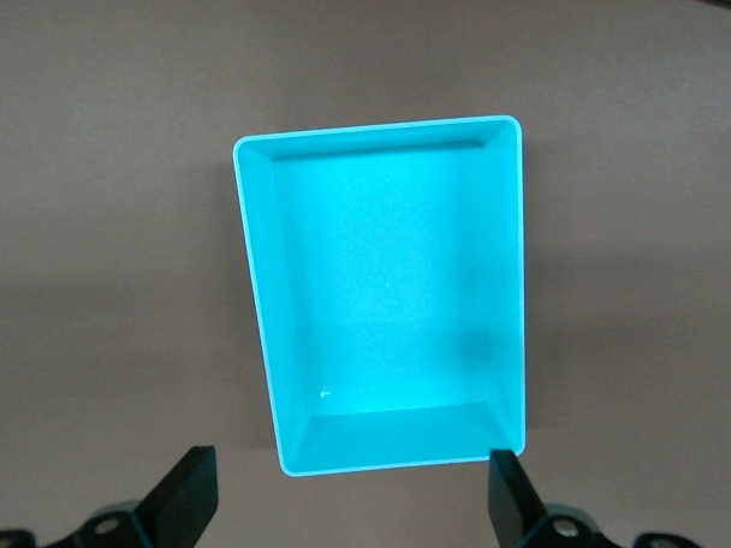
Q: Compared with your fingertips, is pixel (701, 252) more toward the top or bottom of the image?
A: top
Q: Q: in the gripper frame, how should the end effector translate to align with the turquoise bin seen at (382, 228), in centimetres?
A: right 0.9 cm; up 8.5 cm
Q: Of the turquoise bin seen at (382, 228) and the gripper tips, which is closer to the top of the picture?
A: the turquoise bin seen at (382, 228)
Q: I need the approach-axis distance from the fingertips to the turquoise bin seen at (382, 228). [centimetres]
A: 28.7 cm
